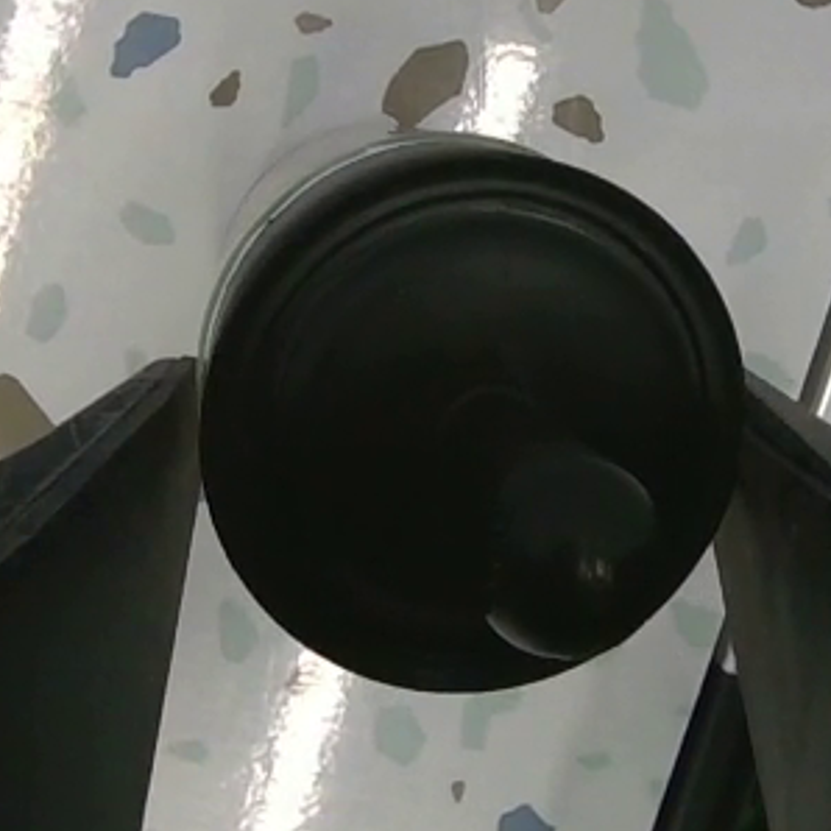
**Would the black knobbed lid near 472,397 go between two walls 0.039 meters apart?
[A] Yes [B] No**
B

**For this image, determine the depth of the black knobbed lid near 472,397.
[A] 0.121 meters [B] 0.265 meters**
A

